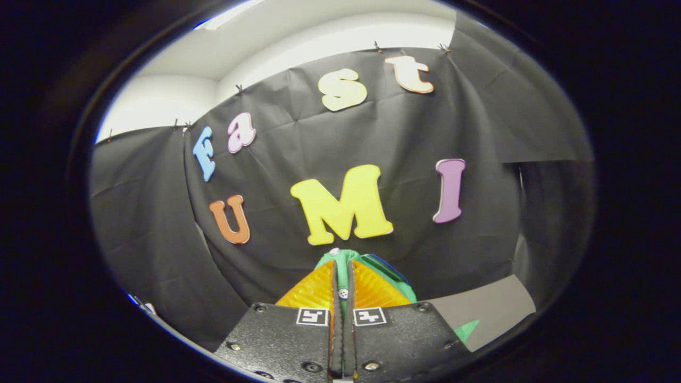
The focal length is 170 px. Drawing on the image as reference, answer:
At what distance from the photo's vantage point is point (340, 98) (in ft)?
1.954

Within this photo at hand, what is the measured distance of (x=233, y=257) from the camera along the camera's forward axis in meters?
0.804

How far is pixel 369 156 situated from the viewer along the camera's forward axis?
1.996ft

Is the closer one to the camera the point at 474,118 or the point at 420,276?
the point at 474,118

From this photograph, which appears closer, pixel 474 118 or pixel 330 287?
pixel 330 287

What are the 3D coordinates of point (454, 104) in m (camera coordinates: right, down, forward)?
(0.453, -0.421, 0.504)

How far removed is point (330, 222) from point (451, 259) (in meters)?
0.593

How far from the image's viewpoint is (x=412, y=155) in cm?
58.2

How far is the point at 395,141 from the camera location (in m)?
0.581

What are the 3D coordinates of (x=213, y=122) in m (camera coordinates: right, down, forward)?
(-0.826, -0.504, 0.730)

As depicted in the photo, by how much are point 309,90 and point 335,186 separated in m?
0.506

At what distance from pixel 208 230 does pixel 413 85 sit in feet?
4.701

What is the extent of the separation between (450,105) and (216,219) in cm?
137.9

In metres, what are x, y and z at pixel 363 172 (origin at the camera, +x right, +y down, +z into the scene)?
(0.067, -0.085, 0.619)

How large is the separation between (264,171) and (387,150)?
528 millimetres

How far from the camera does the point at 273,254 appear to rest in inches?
29.49

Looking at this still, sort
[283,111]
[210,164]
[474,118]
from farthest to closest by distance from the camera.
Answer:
[210,164] > [283,111] > [474,118]

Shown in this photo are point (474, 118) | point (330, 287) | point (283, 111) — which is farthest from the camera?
point (283, 111)

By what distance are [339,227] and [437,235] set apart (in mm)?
406

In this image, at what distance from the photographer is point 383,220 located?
0.632 metres

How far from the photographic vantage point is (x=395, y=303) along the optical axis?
0.076 metres

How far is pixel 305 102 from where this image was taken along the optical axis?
0.625 meters
